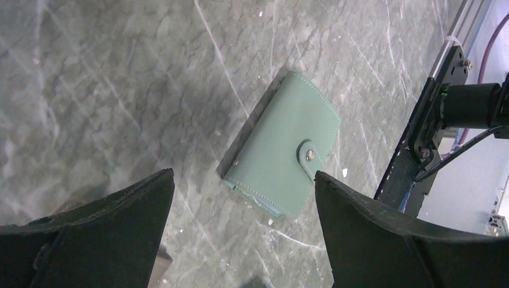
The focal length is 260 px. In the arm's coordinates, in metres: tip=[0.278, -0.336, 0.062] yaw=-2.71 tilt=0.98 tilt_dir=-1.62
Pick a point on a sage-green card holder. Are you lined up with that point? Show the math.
Sage-green card holder: pixel (283, 153)
Spot straight below the gripper: (207, 165)
Offset right in the image ≈ 0.056 m
Offset up in the image ≈ 0.008 m
Image right, in the arm's axes = (cos(yaw), sin(yaw)) = (cos(-2.71), sin(-2.71)) = (-0.908, -0.418)
Image up, in the arm's axes = (-sin(yaw), cos(yaw)) = (0.418, -0.908)
Move = offset right × image right + offset up × image up = 0.056 × (-0.908, -0.418) + 0.008 × (0.418, -0.908) = (-0.048, -0.031) m
Target = tip + move = (0.278, -0.336) + (-0.048, -0.031) = (0.230, -0.367) m
Length of the move = √((-0.048)² + (-0.031)²) = 0.057 m
Lined up (within 0.02 m)? 0.057 ≥ 0.02, so no
